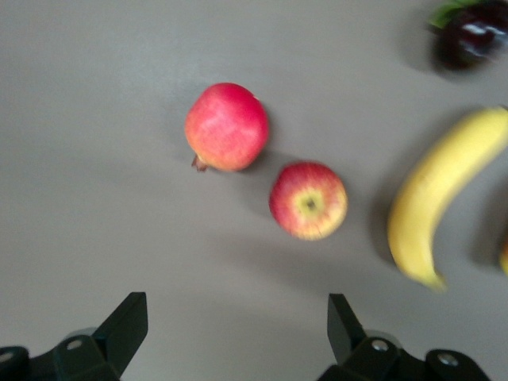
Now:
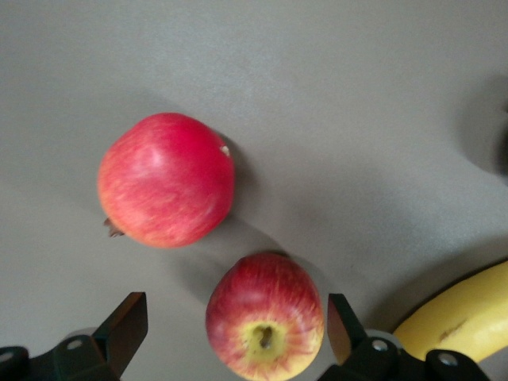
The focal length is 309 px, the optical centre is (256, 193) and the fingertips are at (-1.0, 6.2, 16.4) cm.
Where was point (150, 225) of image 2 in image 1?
[225, 150]
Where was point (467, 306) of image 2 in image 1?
[434, 160]
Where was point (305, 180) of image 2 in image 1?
[309, 111]
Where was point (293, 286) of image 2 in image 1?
[320, 168]
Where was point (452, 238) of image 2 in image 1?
[417, 123]
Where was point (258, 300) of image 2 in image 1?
[301, 180]
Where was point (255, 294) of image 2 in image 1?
[299, 177]
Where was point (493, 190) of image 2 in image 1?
[434, 83]
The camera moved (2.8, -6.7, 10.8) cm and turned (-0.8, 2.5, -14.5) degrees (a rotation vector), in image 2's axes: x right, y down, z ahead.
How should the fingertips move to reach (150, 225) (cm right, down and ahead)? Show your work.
Same point in image 1: (225, 150)
Lens distortion: small
Corrected for the turn = (225, 150) rotated by (0.8, -2.5, 14.5) degrees = (224, 137)
Shift in y = 137 - 225 = -88 px
Pixels from centre = 137 - 193 = -56 px
Depth = (focal length * move down - pixels from centre * move ahead) / shift = (309 * (-6.7) - (-56) * 10.8) / (-88) = (-2070.3 - (-604.8)) / (-88) = -1465.5 / (-88) = 16.7 cm
Right of the camera = (x - centre x) * depth / focal length = (150 - 256) * 16.7 / 309 = -5.7 cm
Down from the camera = (y - centre y) * depth / focal length = (225 - 193) * 16.7 / 309 = 1.7 cm
From the fingertips = (right, down, depth) - fingertips = (-5.7, 1.7, 16.7) - (-1.0, 6.2, 16.4) = (-4.7, -4.5, 0.3) cm
Is that point where the fingertips would close? no
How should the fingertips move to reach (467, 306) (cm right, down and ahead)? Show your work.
Same point in image 1: (434, 160)
Lens distortion: small
Corrected for the turn = (434, 160) rotated by (0.8, -2.5, 14.5) degrees = (420, 199)
Shift in y = 199 - 306 = -107 px
Pixels from centre = 199 - 193 = 6 px
Depth = (focal length * move down - pixels from centre * move ahead) / shift = (309 * (-6.7) - 6 * 10.8) / (-107) = (-2070.3 - 64.8) / (-107) = -2135.1 / (-107) = 20.0 cm
Right of the camera ~ 13.9 cm
Down from the camera ~ 7.4 cm
From the fingertips = (right, down, depth) - fingertips = (13.9, 7.4, 20.0) - (-1.0, 6.2, 16.4) = (14.9, 1.2, 3.6) cm
Is that point where the fingertips would close? no
